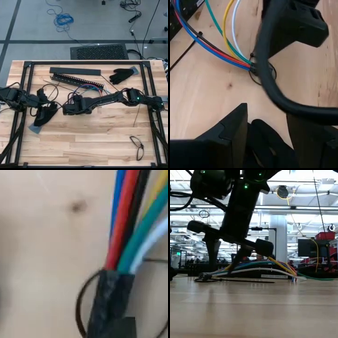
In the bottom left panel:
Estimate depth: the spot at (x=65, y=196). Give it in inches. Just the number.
6
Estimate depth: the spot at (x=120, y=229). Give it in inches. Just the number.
5
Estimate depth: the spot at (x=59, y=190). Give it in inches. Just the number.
6
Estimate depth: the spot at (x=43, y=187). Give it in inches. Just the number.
6
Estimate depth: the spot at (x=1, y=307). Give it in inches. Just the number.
7
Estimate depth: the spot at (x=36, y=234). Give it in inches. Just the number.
6
